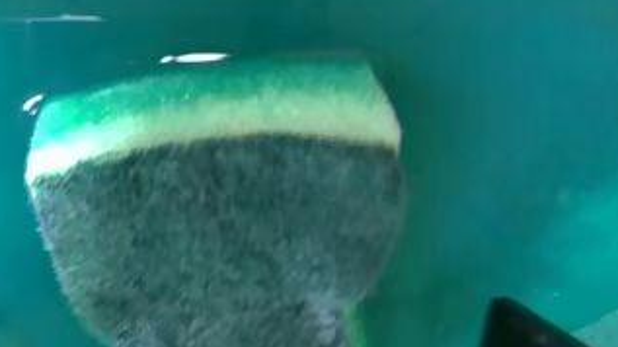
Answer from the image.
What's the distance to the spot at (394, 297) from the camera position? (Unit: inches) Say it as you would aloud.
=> five inches
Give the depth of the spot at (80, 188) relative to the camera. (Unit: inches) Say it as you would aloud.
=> three inches
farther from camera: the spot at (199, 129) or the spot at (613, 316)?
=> the spot at (613, 316)
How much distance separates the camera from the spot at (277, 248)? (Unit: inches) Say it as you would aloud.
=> three inches
